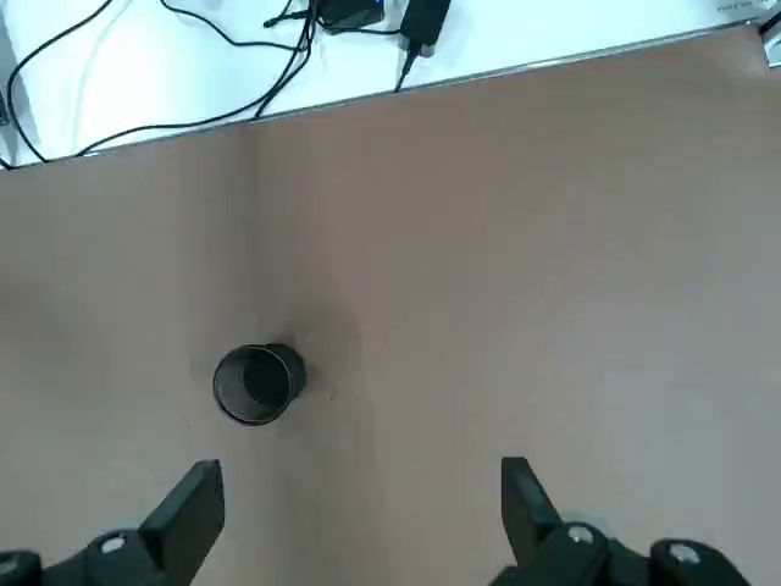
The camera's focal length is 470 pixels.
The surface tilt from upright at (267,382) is 88°.
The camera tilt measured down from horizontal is 86°.
